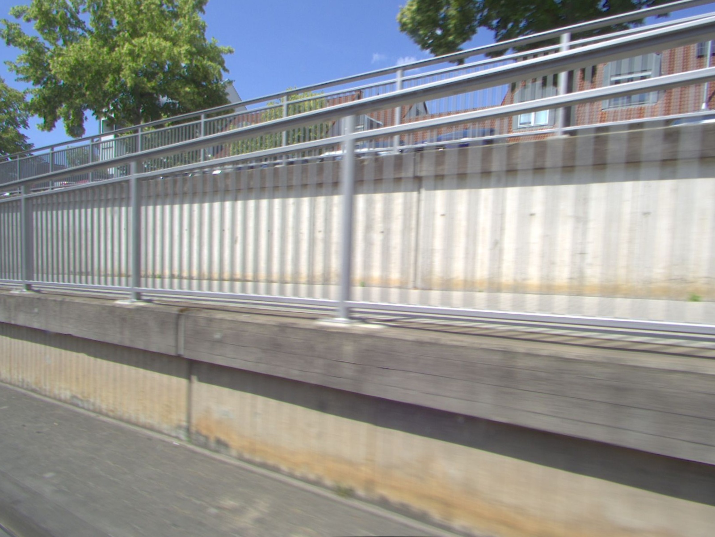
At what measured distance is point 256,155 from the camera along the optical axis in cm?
316

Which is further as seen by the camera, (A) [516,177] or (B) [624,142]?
(A) [516,177]

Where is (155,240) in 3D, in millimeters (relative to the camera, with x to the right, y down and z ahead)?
(-1762, -233, 3976)

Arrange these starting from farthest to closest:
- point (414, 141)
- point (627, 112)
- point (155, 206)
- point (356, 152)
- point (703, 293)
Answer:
point (703, 293)
point (155, 206)
point (356, 152)
point (414, 141)
point (627, 112)

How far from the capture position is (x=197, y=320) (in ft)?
10.9

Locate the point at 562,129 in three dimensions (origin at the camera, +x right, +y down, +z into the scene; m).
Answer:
(0.93, -0.60, 1.94)

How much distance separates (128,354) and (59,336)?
1404mm

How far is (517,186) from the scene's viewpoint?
556 centimetres

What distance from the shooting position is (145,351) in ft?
12.8

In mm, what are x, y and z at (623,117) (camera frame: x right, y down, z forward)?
(1155, -626, 1842)

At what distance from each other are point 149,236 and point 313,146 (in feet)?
6.75

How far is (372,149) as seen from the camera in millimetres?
2579

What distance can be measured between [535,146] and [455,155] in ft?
1.33

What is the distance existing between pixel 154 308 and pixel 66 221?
82.6 inches

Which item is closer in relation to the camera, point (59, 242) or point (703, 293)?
point (703, 293)

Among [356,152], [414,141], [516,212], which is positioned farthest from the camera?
[516,212]

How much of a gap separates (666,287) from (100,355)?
19.4 feet

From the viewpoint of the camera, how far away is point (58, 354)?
494cm

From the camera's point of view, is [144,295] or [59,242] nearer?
[144,295]

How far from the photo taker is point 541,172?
537cm

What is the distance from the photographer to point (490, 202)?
5769mm

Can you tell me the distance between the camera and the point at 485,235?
19.1 ft

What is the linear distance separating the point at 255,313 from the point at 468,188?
372 centimetres
